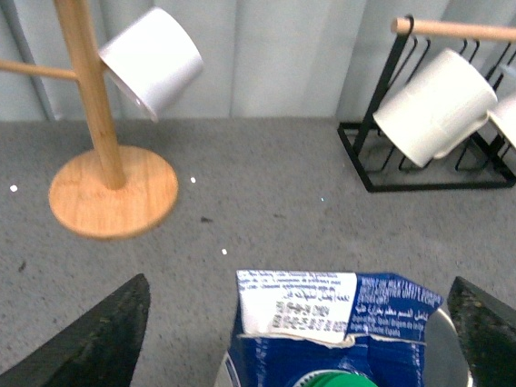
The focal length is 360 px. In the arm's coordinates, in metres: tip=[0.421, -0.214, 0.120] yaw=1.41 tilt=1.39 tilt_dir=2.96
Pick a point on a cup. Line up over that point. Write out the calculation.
Cup: at (441, 106)
Spot straight below the gripper: (293, 308)
Error right in the image: about 0.179 m
Error up in the image: about 0.290 m
Image right, in the arm's axes = (cos(yaw), sin(yaw)) = (cos(1.41), sin(1.41)) = (0.160, 0.987)
Image up, in the arm's axes = (-sin(yaw), cos(yaw)) = (-0.987, 0.160)
Move = error right * image right + error up * image up = 0.179 * (0.160, 0.987) + 0.290 * (-0.987, 0.160) = (-0.258, 0.223) m
Goal = tip + move = (0.421, -0.214) + (-0.258, 0.223) = (0.163, 0.009) m
Distance to move = sqrt((-0.258)^2 + 0.223^2) = 0.341 m
Lined up before moving (within 0.02 m)? 0.341 >= 0.02, so no
